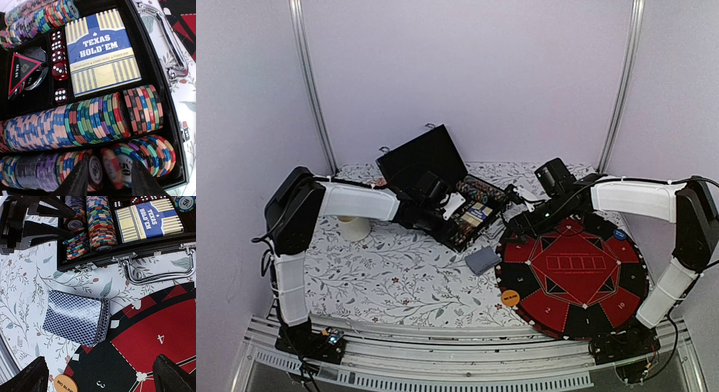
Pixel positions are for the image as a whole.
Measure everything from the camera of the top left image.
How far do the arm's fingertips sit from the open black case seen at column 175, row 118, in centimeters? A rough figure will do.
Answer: 6 centimeters
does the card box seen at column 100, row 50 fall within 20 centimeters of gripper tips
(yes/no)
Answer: yes
